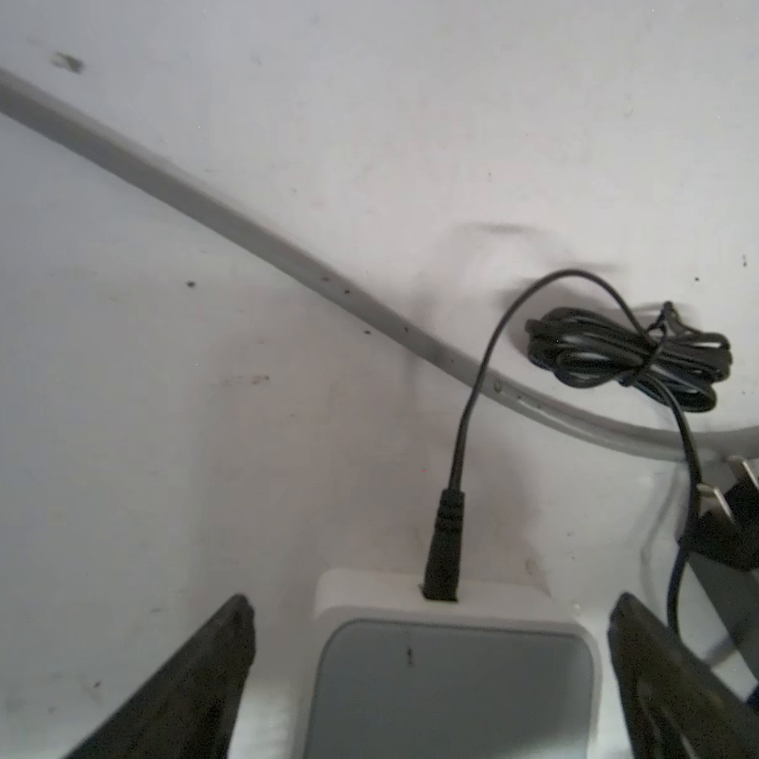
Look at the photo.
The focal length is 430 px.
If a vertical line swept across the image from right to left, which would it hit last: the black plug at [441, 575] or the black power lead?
the black plug
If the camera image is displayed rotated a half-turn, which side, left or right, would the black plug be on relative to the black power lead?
right
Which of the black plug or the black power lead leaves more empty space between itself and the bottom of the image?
the black power lead
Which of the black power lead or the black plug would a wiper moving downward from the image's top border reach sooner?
the black power lead
